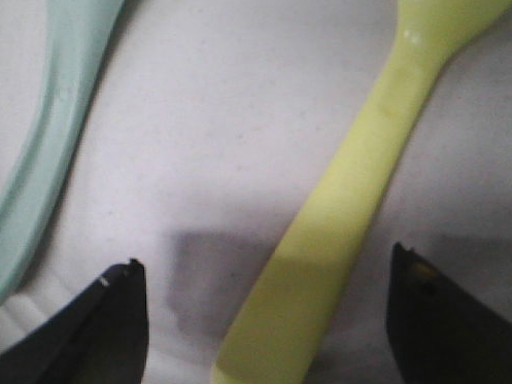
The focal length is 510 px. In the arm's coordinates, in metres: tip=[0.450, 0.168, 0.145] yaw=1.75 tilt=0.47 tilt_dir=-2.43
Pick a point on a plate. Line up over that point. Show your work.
Plate: at (250, 47)
Where the gripper would land: (278, 288)
Offset right in the image ~ -0.007 m
Offset up in the image ~ 0.062 m
Image right, in the arm's axes = (cos(yaw), sin(yaw)) = (cos(1.75), sin(1.75)) = (-0.178, 0.984)
Image up, in the arm's axes = (-sin(yaw), cos(yaw)) = (-0.984, -0.178)
Move = offset right * image right + offset up * image up = -0.007 * (-0.178, 0.984) + 0.062 * (-0.984, -0.178) = (-0.060, -0.018) m
New position = tip + move = (0.450, 0.168) + (-0.060, -0.018) = (0.390, 0.150) m
Length of the move = sqrt((-0.060)**2 + (-0.018)**2) = 0.063 m
Lined up before moving (within 0.02 m)? 0.063 >= 0.02, so no
